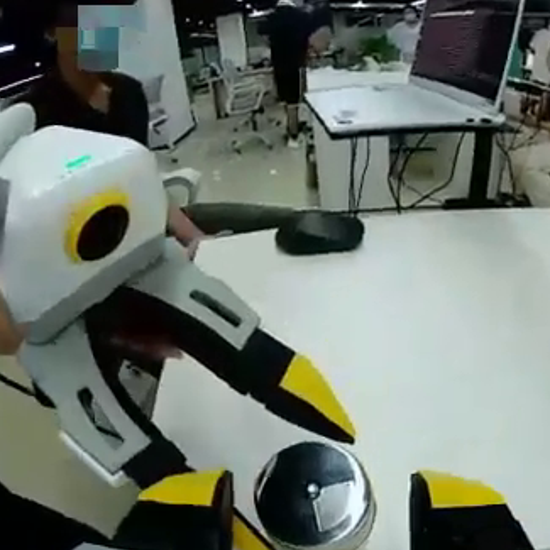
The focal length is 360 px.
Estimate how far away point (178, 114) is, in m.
3.96
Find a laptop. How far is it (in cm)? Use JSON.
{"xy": [454, 87], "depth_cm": 48.5}
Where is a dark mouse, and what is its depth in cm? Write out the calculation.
Pixel: (315, 231)
Opposite edges: (276, 232), (363, 232)
Span in pixels = 363 - 276 = 87 px
Actual span ≈ 9.7 cm
Distance from the camera = focal length × actual span / span in pixels = 360 × 9.7 / 87 = 40.1 cm
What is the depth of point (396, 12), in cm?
374.1
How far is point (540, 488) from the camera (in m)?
0.18
